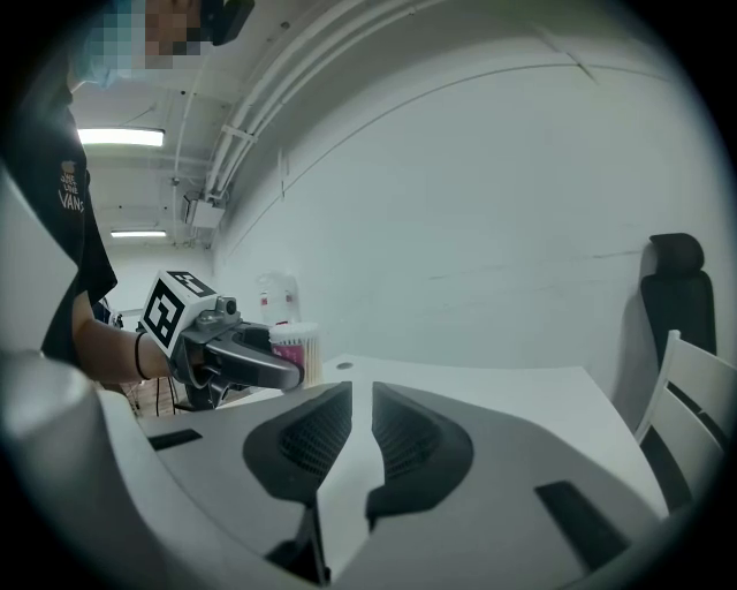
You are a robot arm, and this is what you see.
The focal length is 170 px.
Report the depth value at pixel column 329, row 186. around 107.6 cm
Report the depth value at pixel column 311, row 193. around 119.0 cm
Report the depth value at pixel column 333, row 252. around 111.1 cm
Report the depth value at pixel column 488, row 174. around 56.4 cm
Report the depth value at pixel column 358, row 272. around 101.0 cm
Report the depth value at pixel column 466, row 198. around 63.7 cm
